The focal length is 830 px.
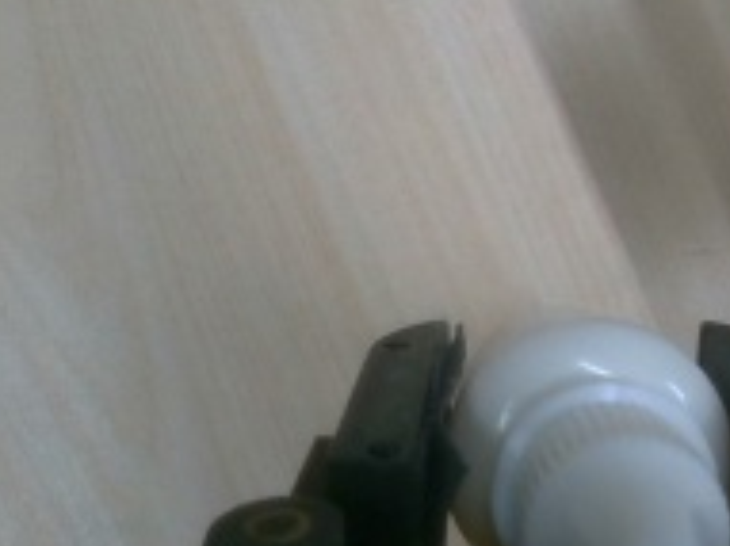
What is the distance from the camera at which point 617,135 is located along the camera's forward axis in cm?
15.4

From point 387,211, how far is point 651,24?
6.1 centimetres

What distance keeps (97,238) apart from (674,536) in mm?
127

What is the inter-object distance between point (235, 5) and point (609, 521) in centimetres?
12.6

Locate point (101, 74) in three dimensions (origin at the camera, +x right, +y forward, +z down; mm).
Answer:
(-47, 164, -36)

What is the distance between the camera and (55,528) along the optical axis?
0.535 ft

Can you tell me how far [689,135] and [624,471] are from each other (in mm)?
102

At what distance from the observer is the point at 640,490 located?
6.8 cm

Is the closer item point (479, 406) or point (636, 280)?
point (479, 406)

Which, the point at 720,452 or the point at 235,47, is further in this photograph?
the point at 235,47

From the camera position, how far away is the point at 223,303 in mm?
161

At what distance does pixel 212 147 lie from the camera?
16.2 centimetres

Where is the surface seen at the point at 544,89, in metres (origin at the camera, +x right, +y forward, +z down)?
(0.034, 0.156, -0.035)

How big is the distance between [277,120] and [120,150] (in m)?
0.029

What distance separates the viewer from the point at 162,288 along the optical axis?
0.162 meters

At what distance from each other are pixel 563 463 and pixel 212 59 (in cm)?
11.5

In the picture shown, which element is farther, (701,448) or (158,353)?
(158,353)

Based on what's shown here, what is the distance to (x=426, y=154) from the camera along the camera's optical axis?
158mm

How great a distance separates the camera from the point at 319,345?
0.522 ft

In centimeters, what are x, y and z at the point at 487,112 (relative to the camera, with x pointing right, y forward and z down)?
(2.3, 15.7, -3.0)

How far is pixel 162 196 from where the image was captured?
16.3 centimetres
